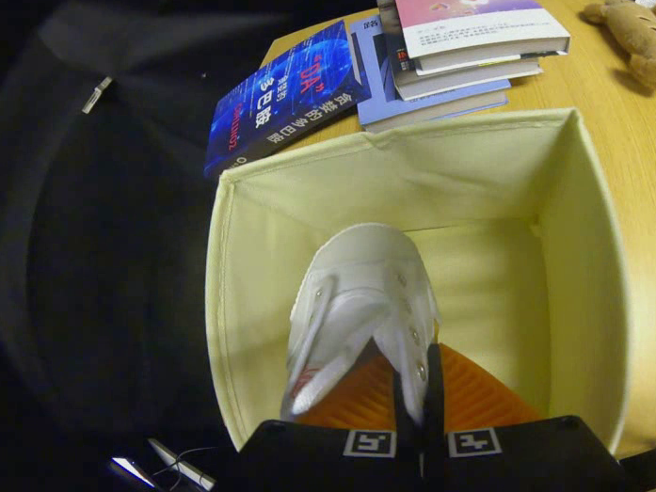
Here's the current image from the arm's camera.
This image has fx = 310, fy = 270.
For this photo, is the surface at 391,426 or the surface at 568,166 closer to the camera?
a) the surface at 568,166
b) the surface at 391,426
b
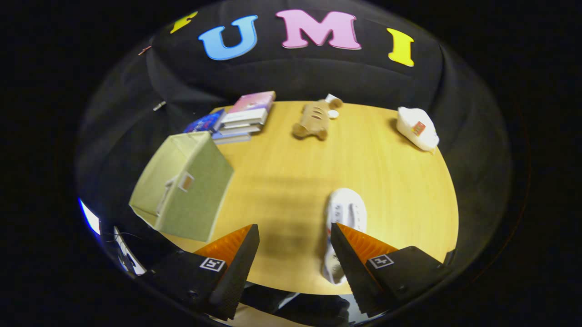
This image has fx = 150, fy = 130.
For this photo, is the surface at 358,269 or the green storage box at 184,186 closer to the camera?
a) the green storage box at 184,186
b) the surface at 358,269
b
